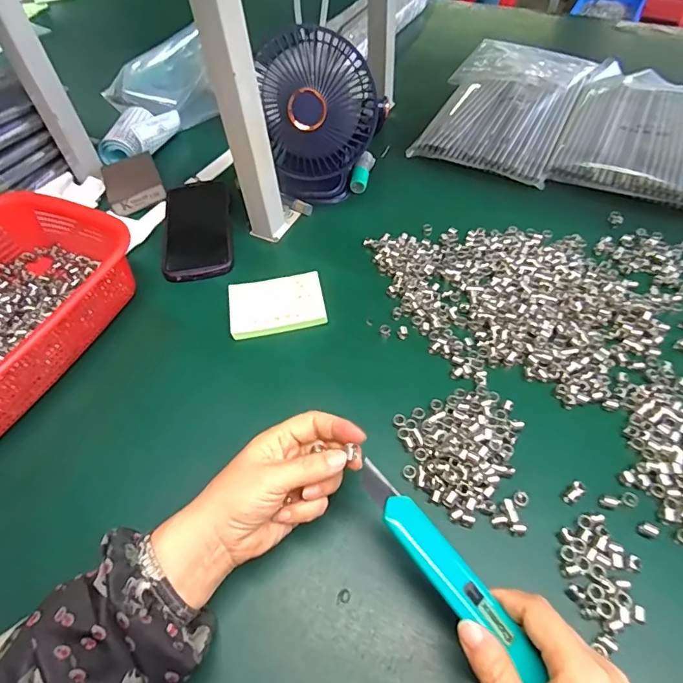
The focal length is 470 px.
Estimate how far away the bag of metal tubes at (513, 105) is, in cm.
69.9
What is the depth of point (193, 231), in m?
0.561
